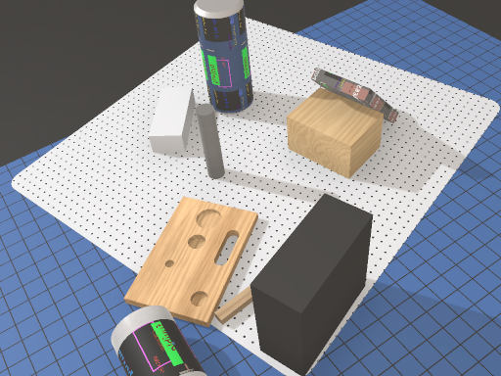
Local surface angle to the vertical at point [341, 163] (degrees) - 0 degrees
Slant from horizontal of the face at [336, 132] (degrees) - 1 degree
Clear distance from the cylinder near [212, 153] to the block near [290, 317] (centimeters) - 15.4 centimetres
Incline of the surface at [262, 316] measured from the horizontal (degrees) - 90 degrees
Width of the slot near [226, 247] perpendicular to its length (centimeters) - 1.3 centimetres
